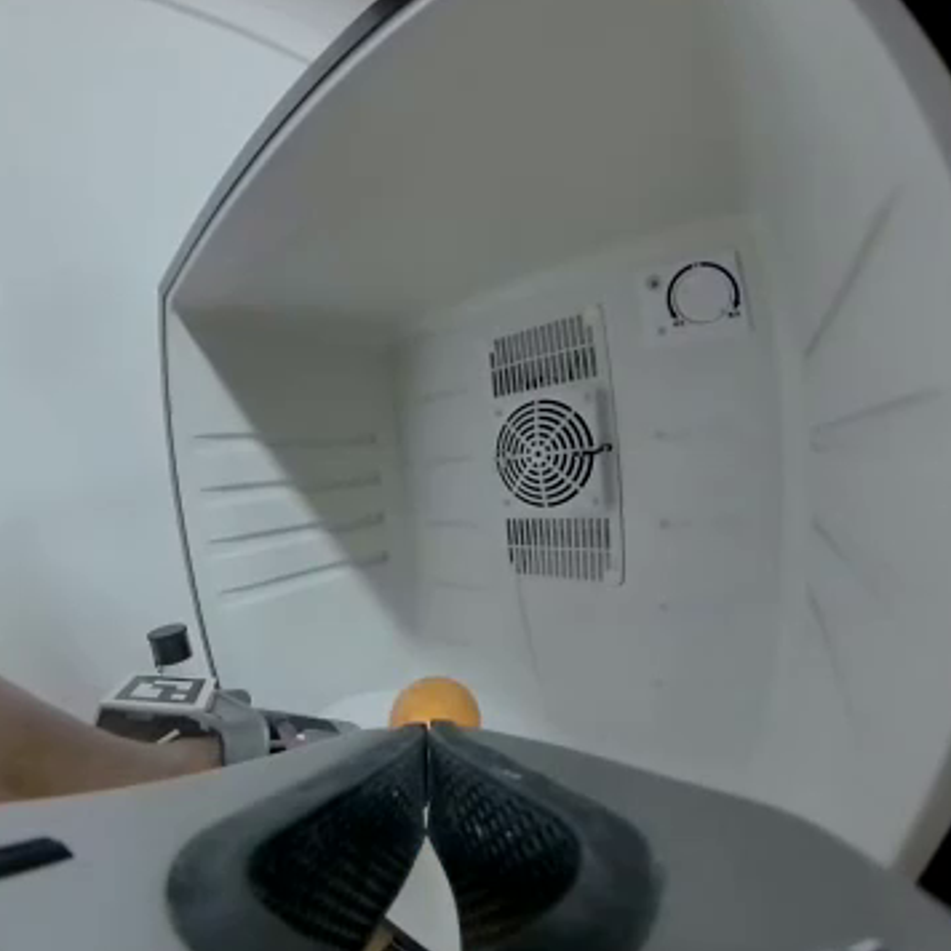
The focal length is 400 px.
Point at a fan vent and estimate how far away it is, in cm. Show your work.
Position in the image: (551, 450)
Edges: (508, 490), (580, 418)
Apparent size = √((580 − 508)² + (490 − 418)²) = 102 px
True size ≈ 7.6 cm
Distance = focal length × true size / apparent size = 400 × 7.6 / 102 = 29.8 cm
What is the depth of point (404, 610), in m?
0.403
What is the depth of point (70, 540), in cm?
41.2
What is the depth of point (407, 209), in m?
0.180
